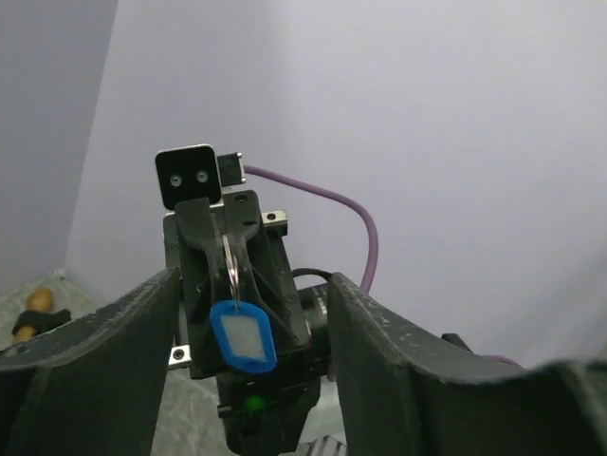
Input: So how far away from us is the point at (522, 145) in this picture?
Output: 64.6 centimeters
Input: What's the z-distance of the point at (293, 200) from the camera?
Output: 74.7 centimeters
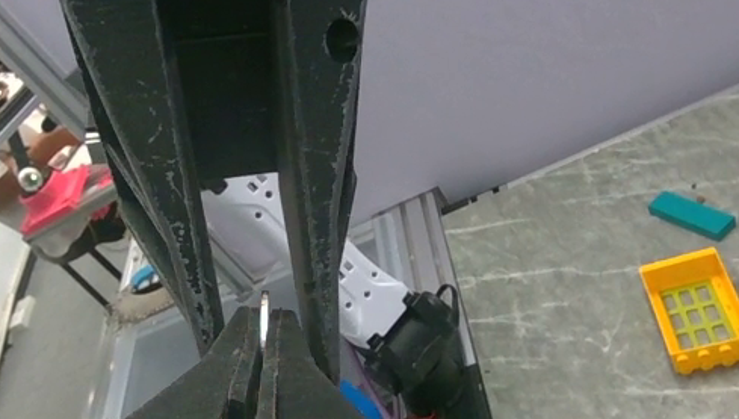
Input: So how far away from us is the point at (504, 316) in this picture?
Output: 71.4 centimeters
Input: What's the z-distance of the point at (139, 397) from the camera?
Output: 89.1 centimeters
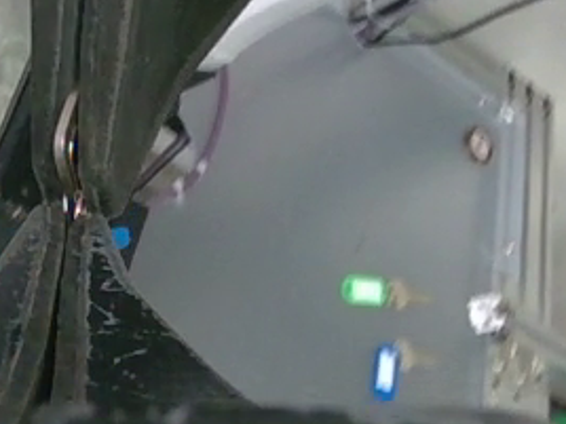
Input: So how far away from us is the point at (425, 70) in this picture?
Output: 98.5 centimeters
Input: What's the z-distance of the point at (273, 370) from the camera?
Output: 73.6 centimeters
